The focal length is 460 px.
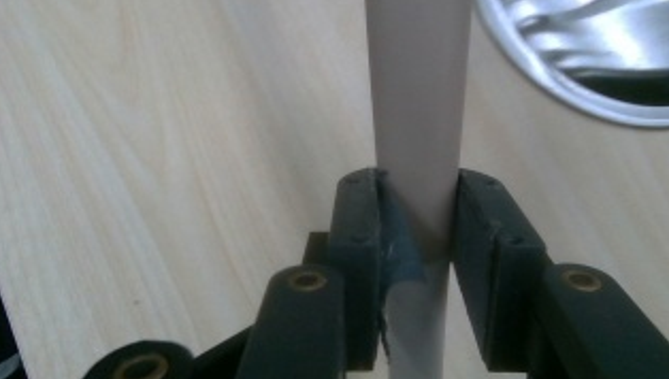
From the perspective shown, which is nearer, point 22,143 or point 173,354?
point 173,354

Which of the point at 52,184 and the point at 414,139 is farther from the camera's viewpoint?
the point at 52,184

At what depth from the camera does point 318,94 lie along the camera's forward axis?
18.9 cm

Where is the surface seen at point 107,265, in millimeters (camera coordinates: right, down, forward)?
(-81, 27, 174)

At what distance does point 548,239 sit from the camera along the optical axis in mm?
178

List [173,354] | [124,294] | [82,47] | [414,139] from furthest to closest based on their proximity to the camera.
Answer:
[82,47]
[124,294]
[414,139]
[173,354]

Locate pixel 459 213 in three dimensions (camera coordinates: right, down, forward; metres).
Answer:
(0.025, 0.005, 0.093)

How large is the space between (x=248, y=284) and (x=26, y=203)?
0.087m

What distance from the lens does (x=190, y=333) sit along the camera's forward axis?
16.9 centimetres

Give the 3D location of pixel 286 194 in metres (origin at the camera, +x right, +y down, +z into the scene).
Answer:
(-0.018, 0.002, 0.180)

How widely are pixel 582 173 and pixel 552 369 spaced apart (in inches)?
5.55

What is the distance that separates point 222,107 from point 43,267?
8.5cm

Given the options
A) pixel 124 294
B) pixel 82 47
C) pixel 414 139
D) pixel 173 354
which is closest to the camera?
pixel 173 354

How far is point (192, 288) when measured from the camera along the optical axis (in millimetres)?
173

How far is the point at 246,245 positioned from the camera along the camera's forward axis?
6.92 inches

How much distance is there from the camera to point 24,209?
17.8 centimetres

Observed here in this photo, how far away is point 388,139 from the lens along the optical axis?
0.085m

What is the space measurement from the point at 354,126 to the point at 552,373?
13.3 centimetres

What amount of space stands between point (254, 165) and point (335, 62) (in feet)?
0.178

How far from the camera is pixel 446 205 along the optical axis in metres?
0.091

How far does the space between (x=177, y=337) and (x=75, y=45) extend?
123mm

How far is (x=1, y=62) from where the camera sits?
0.191 metres
